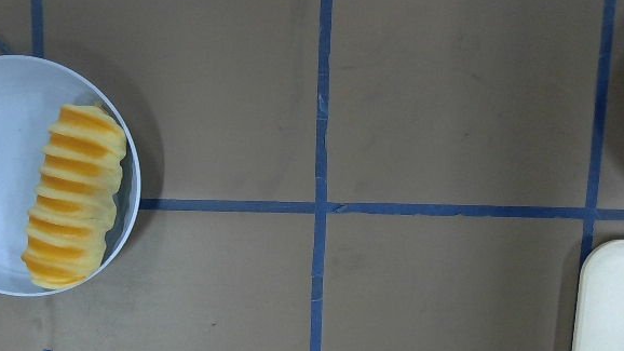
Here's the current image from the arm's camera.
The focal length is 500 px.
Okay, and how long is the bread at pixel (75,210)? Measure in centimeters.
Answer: 14.8 centimetres.
